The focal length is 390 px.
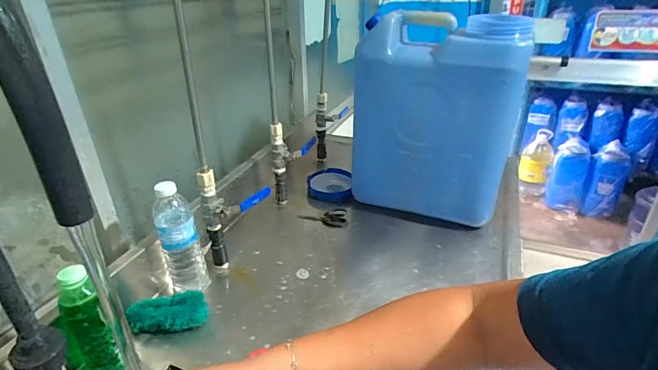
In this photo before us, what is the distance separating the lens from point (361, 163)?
0.92 meters

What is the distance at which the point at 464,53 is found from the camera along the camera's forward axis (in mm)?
693

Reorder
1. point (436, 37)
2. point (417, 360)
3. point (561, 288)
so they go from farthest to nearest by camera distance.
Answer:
1. point (436, 37)
2. point (417, 360)
3. point (561, 288)

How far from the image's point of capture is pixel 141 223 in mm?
757

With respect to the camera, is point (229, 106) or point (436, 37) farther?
point (229, 106)

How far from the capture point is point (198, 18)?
3.730 feet

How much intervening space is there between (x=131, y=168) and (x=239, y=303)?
1.067 ft

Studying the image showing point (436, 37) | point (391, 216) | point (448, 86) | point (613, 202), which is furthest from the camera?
point (613, 202)

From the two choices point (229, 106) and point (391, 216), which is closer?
point (391, 216)

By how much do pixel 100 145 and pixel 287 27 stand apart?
699 mm

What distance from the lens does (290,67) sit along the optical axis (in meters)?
1.13

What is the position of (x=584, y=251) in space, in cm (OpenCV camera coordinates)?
(136.0, 35.5, 208.1)

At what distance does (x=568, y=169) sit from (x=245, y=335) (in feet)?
8.07

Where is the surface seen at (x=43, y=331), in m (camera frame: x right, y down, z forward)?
(-0.308, 0.158, 0.422)

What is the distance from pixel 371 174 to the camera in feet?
2.96

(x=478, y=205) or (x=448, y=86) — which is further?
(x=478, y=205)

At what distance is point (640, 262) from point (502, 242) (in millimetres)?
581

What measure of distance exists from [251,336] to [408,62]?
55.0 cm

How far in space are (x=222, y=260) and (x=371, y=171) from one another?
0.38 m

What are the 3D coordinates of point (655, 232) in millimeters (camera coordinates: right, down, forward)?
(1608, 232, 1925)

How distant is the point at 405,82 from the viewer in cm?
72.7

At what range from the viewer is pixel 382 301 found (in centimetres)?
67.3

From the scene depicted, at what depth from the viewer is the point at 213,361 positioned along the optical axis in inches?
22.69
